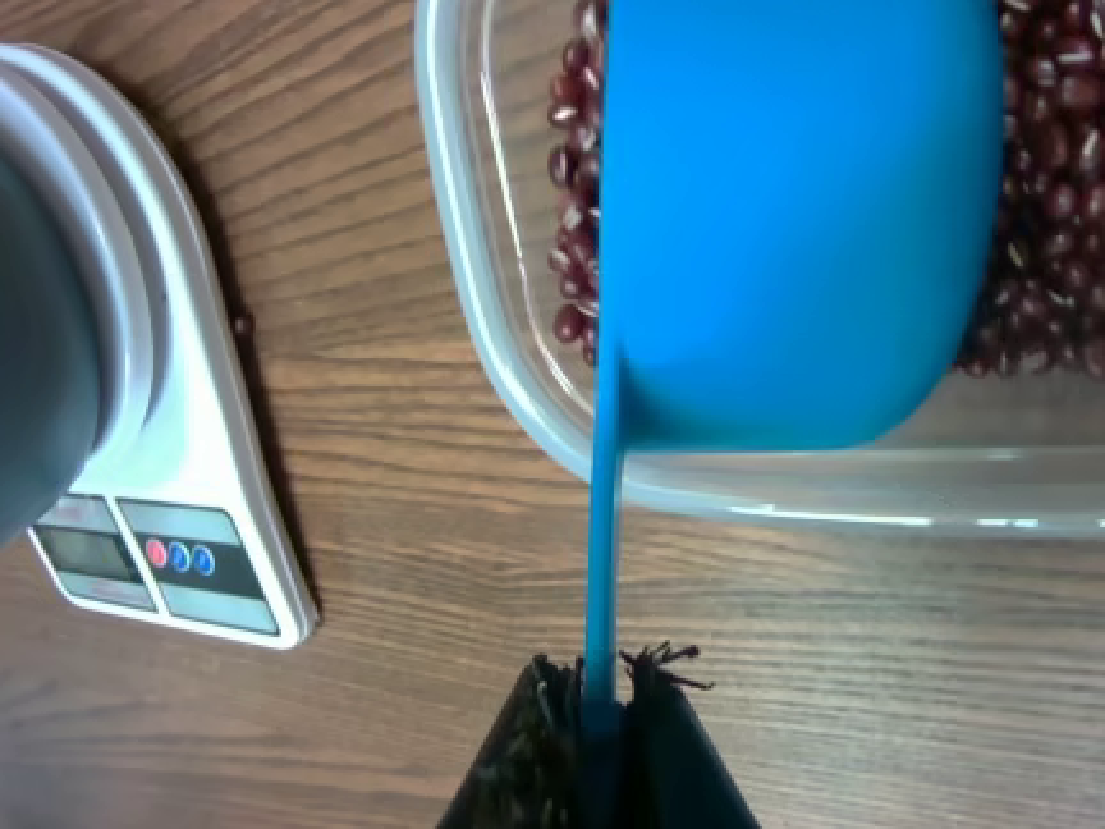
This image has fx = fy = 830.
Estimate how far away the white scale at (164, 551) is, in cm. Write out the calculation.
Physical size ≈ 21.6 cm
Edges: (13, 47), (193, 629)
Apparent size = √((193 - 13)² + (629 - 47)²) = 609 px
Depth = focal length · physical size / apparent size = 830 · 21.6 / 609 = 29.4 cm
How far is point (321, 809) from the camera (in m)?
0.357
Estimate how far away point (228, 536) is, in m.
0.293
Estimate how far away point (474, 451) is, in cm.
25.7
